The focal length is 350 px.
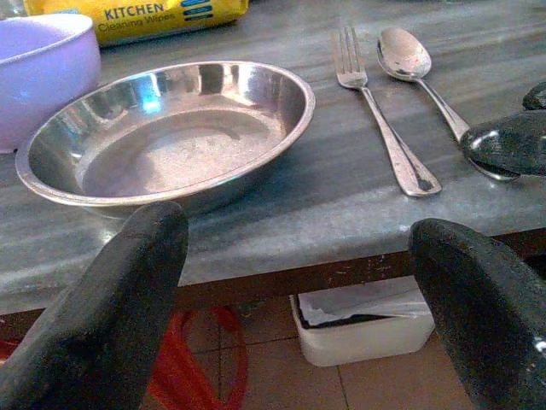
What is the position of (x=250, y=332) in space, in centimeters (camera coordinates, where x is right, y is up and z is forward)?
(-7.0, -34.1, 90.9)

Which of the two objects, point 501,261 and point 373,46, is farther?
point 373,46

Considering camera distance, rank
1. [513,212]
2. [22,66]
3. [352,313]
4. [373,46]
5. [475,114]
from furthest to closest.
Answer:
[352,313] → [373,46] → [475,114] → [22,66] → [513,212]

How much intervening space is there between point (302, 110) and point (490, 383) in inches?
6.52

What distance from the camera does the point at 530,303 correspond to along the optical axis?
0.06 meters

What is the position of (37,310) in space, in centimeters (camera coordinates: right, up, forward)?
(-11.3, -5.0, 16.0)

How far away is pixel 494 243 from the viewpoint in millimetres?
77

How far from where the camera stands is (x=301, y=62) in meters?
0.34

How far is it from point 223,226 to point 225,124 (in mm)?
100

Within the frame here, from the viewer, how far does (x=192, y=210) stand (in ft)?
0.56

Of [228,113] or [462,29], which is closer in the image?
[228,113]

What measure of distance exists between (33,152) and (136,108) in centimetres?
8.4

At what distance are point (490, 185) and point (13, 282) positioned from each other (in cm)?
24.7

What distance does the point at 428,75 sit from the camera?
0.947ft

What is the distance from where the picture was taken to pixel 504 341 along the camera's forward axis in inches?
2.45

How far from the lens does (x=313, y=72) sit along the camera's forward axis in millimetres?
314

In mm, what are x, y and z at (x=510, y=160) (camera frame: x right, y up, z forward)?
(117, 22, 171)

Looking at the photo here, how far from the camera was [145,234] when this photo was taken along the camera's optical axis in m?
0.08

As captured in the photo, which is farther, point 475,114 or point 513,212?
point 475,114

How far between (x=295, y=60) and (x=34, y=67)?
22.3cm

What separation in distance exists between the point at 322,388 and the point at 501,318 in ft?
2.80

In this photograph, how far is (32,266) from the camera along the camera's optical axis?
168mm

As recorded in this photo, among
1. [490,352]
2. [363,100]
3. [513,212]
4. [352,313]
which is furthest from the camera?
[352,313]
